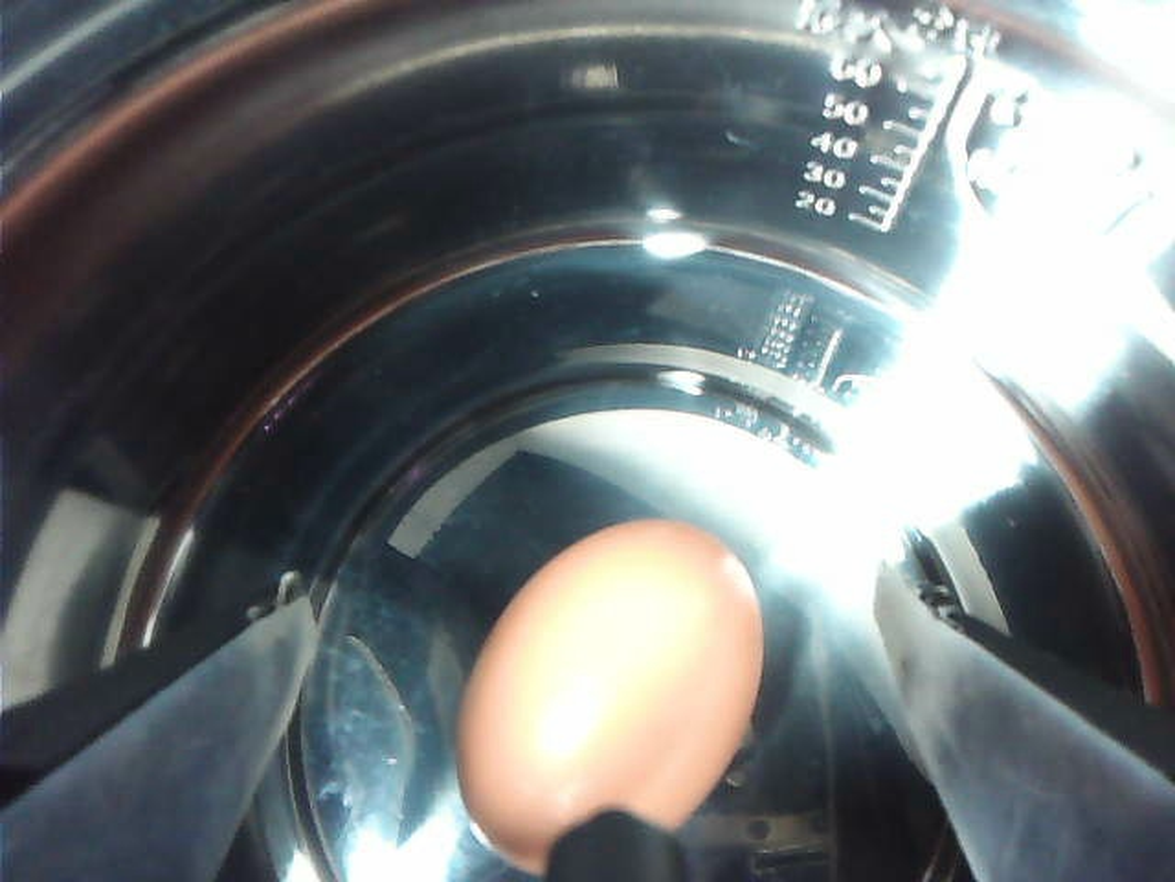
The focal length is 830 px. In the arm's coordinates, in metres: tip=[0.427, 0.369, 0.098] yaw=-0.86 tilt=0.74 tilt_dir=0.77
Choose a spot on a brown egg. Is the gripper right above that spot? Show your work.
Brown egg: at (615, 689)
Spot straight below the gripper: (601, 598)
Error right in the image ≈ 0.003 m
Error up in the image ≈ -0.015 m
Image right, in the arm's axes = (cos(yaw), sin(yaw)) = (cos(-0.86), sin(-0.86)) = (0.652, -0.758)
Image up, in the arm's axes = (-sin(yaw), cos(yaw)) = (0.758, 0.652)
Move = error right × image right + error up × image up = 0.003 × (0.652, -0.758) + (-0.015) × (0.758, 0.652) = (-0.009, -0.012) m
Goal = tip + move = (0.427, 0.369) + (-0.009, -0.012) = (0.418, 0.357) m
Distance to move = √((-0.009)² + (-0.012)²) = 0.015 m
Lined up (within 0.02 m)? 0.015 < 0.02, so yes
